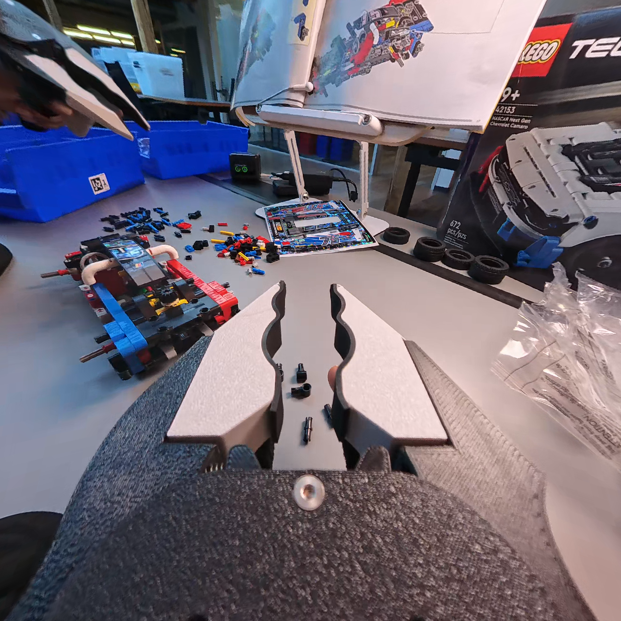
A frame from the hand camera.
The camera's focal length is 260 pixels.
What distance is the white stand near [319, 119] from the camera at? 353 millimeters.
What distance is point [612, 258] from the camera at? 281 millimeters.
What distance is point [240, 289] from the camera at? 310 millimeters.
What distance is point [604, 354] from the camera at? 181 millimeters.
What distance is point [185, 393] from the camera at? 73 millimeters.
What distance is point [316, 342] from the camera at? 251 millimeters.
